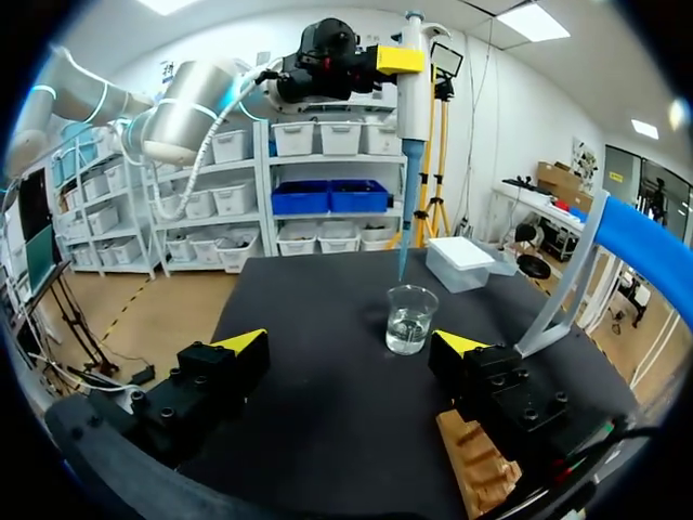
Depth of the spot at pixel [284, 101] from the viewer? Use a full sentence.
In camera coordinates, the spot at pixel [284, 101] has a depth of 25 centimetres.
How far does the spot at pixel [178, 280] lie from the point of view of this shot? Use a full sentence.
The distance from the camera to the spot at pixel [178, 280] is 171 centimetres.
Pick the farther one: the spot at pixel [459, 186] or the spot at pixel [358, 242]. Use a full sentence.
Of the spot at pixel [459, 186] and the spot at pixel [358, 242], the one with the larger depth is the spot at pixel [459, 186].
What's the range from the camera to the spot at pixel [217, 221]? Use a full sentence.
In this image, the depth of the spot at pixel [217, 221] is roughly 160 centimetres.
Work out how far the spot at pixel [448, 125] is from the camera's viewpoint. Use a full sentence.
The depth at the spot at pixel [448, 125] is 194 centimetres.
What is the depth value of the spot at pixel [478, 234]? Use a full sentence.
Along the camera's viewing axis, the spot at pixel [478, 234] is 257 centimetres out.
